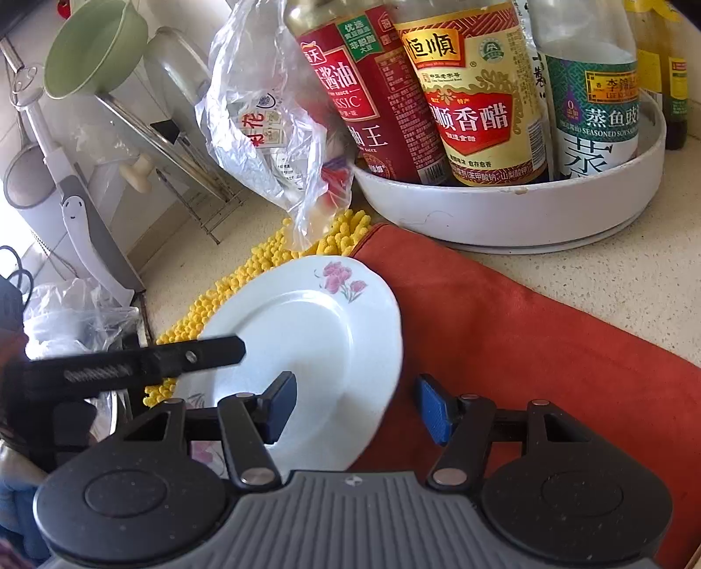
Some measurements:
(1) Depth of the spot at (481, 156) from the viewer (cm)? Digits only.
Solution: 15.2
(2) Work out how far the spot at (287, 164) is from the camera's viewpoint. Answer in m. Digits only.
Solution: 0.180
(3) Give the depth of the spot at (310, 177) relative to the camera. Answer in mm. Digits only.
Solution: 154
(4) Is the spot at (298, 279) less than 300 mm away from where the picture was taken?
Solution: yes
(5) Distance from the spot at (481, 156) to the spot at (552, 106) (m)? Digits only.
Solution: 0.055
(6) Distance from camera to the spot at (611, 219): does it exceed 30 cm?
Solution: no
